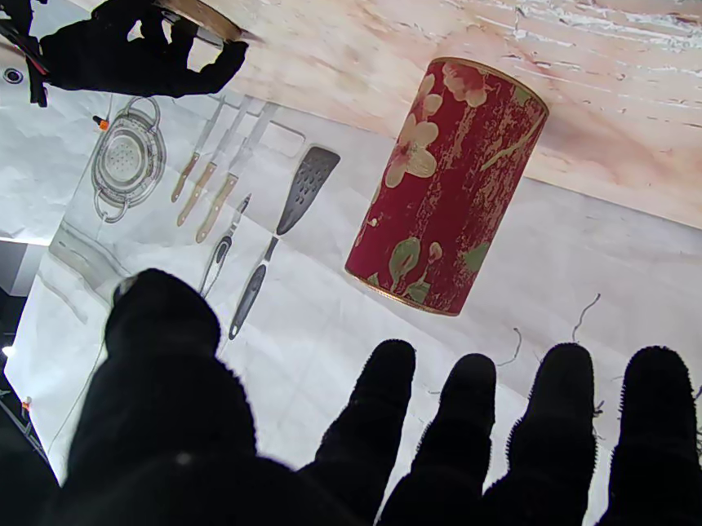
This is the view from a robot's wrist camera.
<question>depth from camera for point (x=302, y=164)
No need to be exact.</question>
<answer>about 0.81 m</answer>
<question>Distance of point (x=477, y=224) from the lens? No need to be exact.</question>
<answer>about 0.31 m</answer>
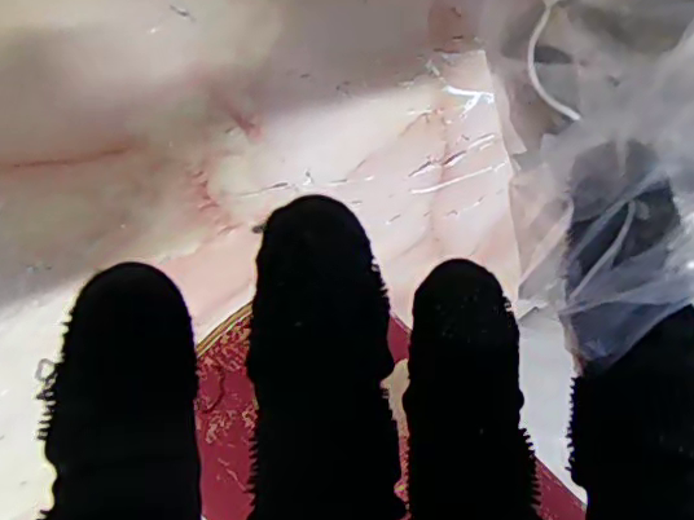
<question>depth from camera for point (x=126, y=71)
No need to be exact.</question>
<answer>about 0.14 m</answer>
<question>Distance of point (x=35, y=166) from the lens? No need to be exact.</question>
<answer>about 0.14 m</answer>
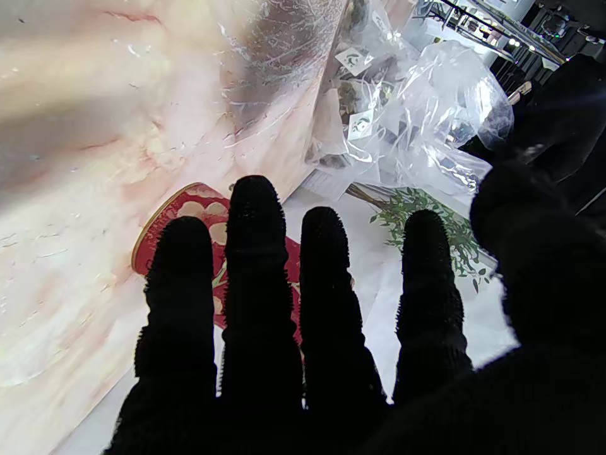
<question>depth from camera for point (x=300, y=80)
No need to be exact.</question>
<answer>about 0.44 m</answer>
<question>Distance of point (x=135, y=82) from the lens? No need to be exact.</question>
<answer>about 0.19 m</answer>
